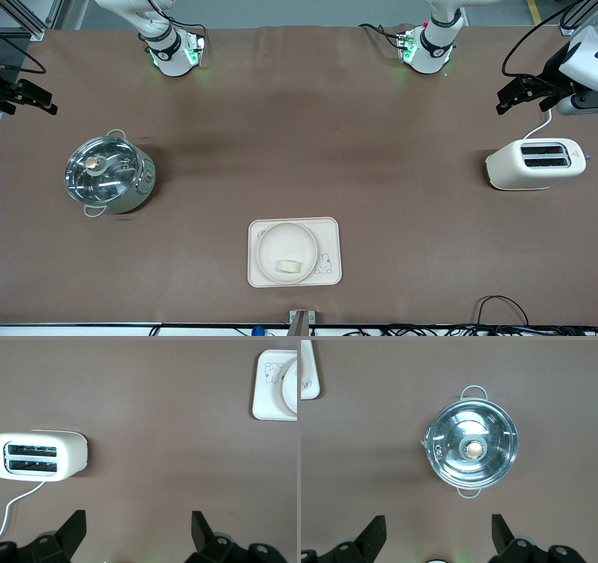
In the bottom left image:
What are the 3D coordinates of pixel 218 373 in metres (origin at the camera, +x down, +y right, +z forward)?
(-0.267, 0.227, 0.594)

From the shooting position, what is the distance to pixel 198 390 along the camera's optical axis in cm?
60.2

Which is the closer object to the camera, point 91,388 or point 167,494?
point 91,388

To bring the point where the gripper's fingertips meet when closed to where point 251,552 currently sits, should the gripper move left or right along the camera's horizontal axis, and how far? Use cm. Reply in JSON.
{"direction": "right", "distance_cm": 6.5}

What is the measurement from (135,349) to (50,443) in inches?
15.57

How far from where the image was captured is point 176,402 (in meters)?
0.61

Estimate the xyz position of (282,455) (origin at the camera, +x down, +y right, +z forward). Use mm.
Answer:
(5, 472, 634)

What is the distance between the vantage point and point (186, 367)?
1.939ft

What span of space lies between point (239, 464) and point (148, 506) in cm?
35.7

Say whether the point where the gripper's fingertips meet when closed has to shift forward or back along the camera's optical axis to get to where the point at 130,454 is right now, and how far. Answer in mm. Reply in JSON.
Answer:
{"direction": "forward", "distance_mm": 467}

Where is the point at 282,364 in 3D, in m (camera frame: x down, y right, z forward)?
(-0.291, 0.435, 0.586)

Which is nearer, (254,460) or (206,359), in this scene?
(206,359)

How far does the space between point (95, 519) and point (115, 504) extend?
96mm

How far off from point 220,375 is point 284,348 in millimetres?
222

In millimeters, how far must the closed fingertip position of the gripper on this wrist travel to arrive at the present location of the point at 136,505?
511

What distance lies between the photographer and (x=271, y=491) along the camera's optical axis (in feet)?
2.14

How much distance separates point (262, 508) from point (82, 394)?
30.06 inches

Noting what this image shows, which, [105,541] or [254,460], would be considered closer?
[254,460]

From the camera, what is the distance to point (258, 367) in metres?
0.59

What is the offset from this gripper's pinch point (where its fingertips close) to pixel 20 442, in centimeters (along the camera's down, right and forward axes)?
(-9.2, -33.7, 31.3)

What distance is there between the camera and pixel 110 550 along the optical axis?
2.244 feet

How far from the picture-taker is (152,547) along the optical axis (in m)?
0.68

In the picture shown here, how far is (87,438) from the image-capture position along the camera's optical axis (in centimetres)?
62.2

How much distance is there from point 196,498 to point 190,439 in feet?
0.71

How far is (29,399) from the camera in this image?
1.978 ft
